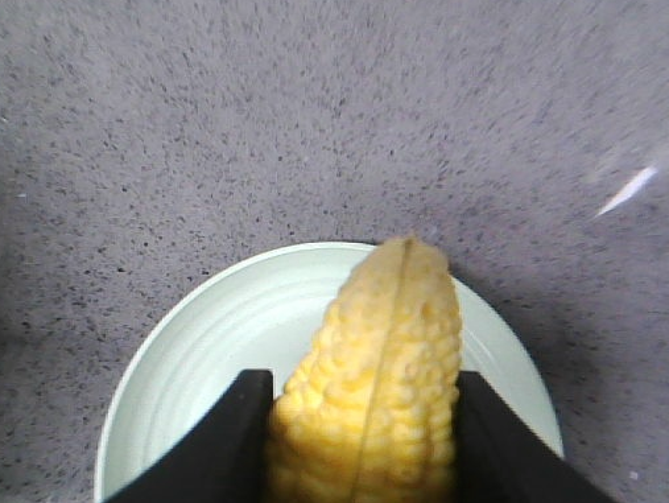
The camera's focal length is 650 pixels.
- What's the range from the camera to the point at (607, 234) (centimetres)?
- about 35.6 centimetres
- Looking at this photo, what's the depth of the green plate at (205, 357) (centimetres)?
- about 31.5 centimetres
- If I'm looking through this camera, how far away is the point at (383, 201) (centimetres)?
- about 35.5 centimetres
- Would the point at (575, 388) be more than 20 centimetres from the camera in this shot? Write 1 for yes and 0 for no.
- 1
